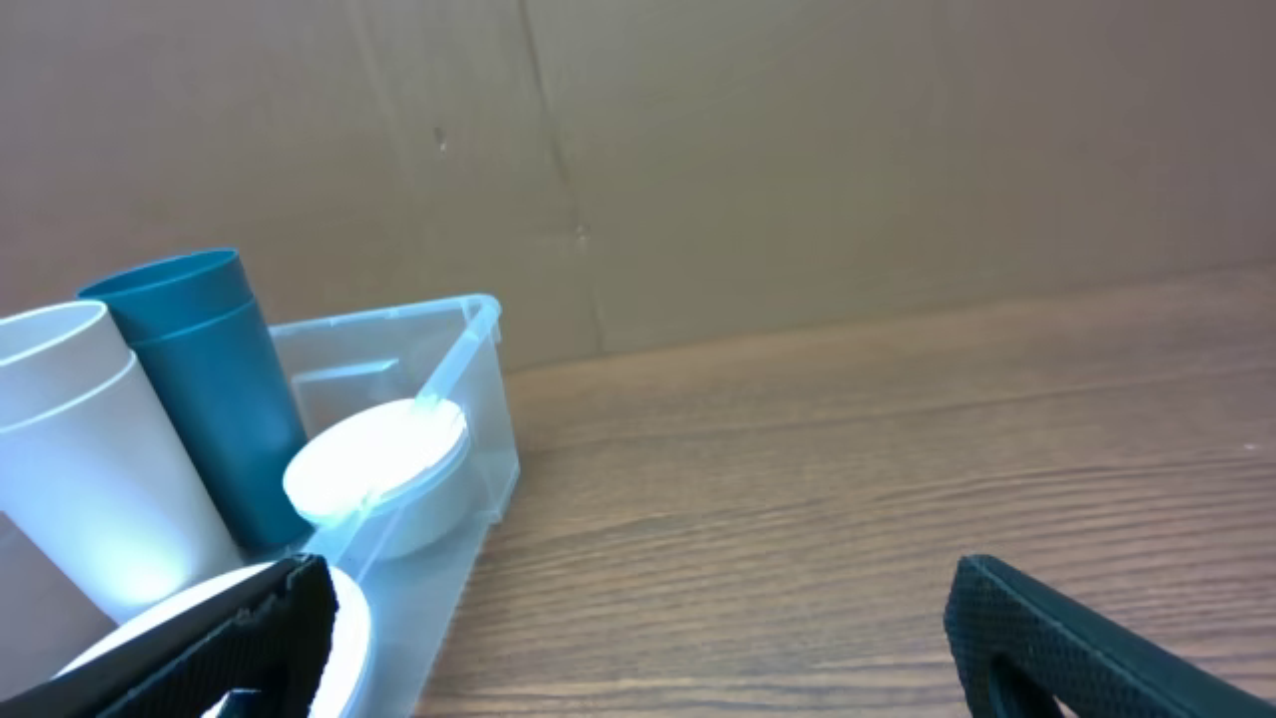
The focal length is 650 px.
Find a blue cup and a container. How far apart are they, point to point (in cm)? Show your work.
Blue cup: pixel (180, 300), depth ≈ 38.1 cm
Container: pixel (351, 350), depth ≈ 49.3 cm
Gap in the image plane ≈ 6.1 cm
Depth gap = 49.3 - 38.1 = 11.2 cm
Total distance = √(gap in the image plane² + depth gap²) = √(6.1² + 11.2²) = 12.8 cm
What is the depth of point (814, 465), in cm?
43.8
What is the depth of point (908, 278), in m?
0.604
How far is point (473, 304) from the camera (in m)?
0.467
